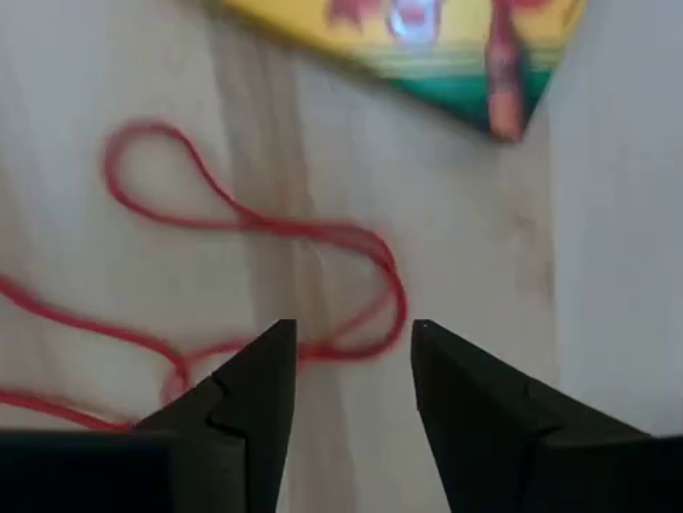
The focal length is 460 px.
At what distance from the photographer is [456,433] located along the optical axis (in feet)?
0.27

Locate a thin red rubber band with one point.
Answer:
[197, 224]

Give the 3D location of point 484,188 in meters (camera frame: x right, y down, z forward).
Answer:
(0.039, -0.019, 0.130)

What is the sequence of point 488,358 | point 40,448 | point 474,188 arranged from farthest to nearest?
point 474,188
point 488,358
point 40,448

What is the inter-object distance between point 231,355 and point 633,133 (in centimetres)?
12.9

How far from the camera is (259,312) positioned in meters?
0.12

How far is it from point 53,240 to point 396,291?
0.09m

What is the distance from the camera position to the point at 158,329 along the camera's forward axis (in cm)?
12.0

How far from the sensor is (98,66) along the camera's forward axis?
0.11 m

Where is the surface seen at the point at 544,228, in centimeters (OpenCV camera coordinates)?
(5.8, -0.8, 13.6)

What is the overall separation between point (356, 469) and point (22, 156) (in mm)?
124

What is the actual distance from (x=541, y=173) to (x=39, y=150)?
0.13 meters

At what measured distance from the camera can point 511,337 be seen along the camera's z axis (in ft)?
0.46

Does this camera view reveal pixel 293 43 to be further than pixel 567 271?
No

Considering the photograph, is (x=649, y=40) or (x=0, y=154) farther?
(x=649, y=40)

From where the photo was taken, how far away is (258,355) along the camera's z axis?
8.2cm

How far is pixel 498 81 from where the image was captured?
11.4cm

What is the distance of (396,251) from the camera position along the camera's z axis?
0.422 ft
